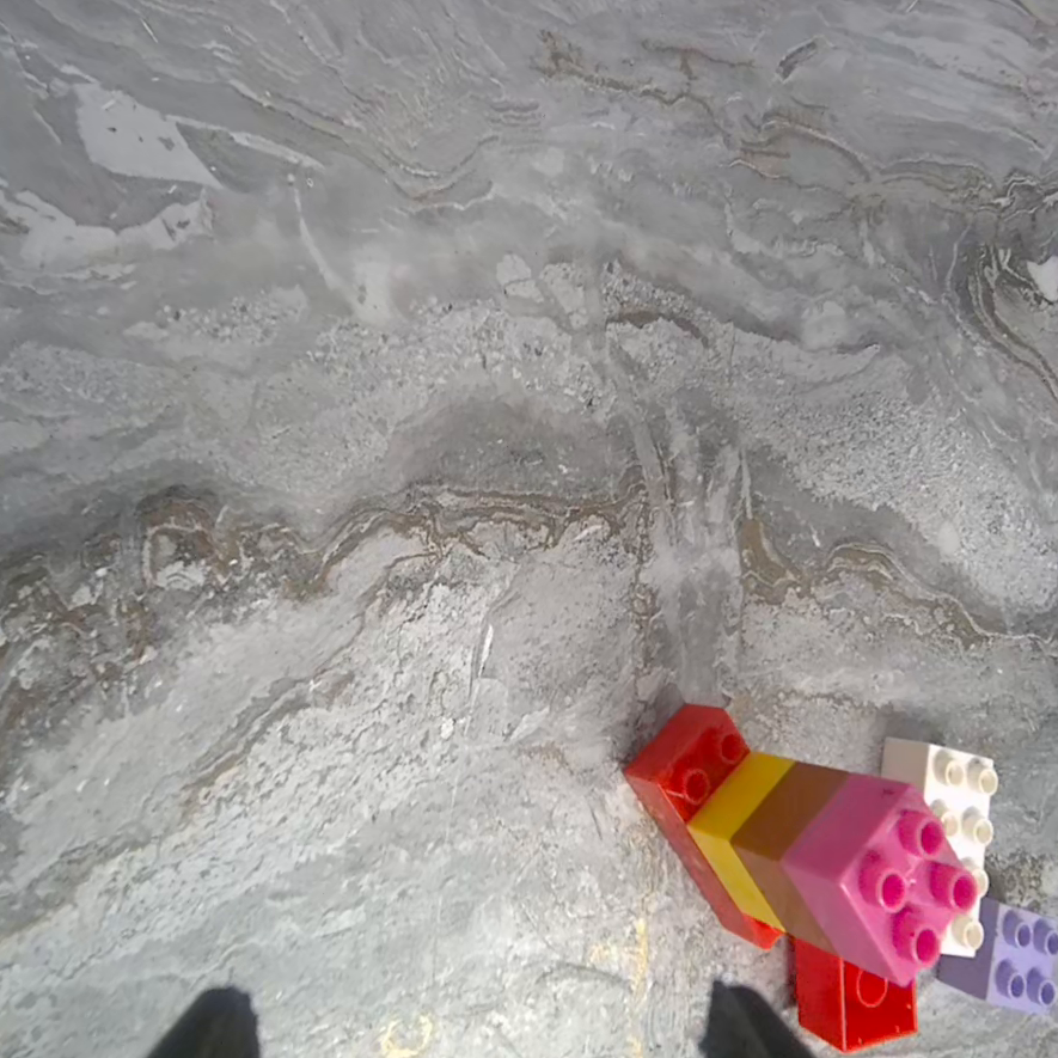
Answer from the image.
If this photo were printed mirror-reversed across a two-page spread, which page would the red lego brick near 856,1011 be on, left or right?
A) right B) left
B
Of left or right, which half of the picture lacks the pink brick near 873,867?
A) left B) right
A
